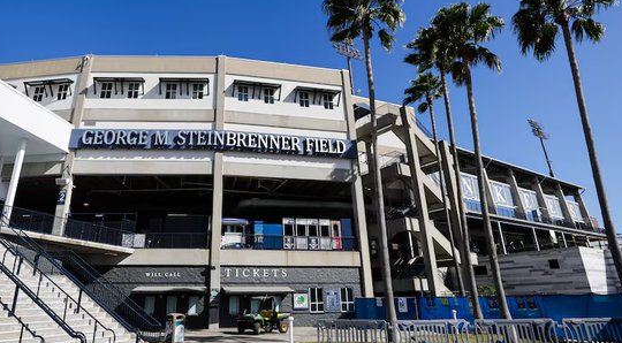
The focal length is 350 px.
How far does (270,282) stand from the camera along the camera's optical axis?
22451 millimetres

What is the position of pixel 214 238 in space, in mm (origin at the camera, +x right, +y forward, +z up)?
(-6104, 22340, -4298)

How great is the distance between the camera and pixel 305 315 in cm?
2256

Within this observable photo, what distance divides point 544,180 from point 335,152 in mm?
36340

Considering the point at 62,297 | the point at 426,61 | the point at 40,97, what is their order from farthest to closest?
the point at 40,97 > the point at 426,61 > the point at 62,297

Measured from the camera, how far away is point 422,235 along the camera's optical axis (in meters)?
24.7

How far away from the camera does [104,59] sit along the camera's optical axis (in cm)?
2655

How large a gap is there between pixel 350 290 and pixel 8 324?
18.2m

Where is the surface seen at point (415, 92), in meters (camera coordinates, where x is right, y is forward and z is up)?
(7.53, 25.48, 5.68)

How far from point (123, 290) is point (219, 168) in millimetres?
9474

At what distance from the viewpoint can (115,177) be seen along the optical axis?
84.2 ft

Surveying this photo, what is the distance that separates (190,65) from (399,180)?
1866 cm

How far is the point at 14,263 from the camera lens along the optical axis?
1291cm

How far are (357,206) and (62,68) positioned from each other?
24.0 metres

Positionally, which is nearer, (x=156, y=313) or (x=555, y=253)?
(x=156, y=313)

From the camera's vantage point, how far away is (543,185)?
4889 centimetres

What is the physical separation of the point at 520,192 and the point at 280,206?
29.9 meters

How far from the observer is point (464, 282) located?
30.8 metres

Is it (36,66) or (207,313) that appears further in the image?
(36,66)

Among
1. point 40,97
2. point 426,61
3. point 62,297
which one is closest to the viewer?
point 62,297

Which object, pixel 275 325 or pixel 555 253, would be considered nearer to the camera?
pixel 275 325

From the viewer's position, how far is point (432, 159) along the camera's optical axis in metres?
30.7

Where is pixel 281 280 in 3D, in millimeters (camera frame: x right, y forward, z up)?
(-1893, 22698, -7075)
